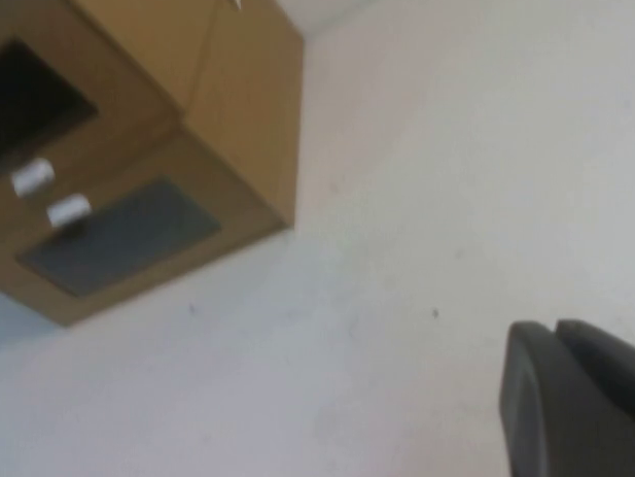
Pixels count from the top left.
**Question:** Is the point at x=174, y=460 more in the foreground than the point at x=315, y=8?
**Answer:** yep

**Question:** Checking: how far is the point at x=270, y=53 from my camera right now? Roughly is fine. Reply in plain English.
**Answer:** The estimated depth of the point at x=270, y=53 from the camera is 64 cm.

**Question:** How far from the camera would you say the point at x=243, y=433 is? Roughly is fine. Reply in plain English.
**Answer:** From the look of it, the point at x=243, y=433 is 42 cm from the camera.

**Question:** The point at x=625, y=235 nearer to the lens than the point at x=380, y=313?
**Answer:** yep

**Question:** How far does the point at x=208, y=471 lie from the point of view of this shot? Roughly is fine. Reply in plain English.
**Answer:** Seen from the camera, the point at x=208, y=471 lies at a depth of 41 cm.

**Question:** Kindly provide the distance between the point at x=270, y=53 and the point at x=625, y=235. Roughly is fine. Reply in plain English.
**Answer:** Going straight from the point at x=270, y=53 to the point at x=625, y=235 covers 41 cm.

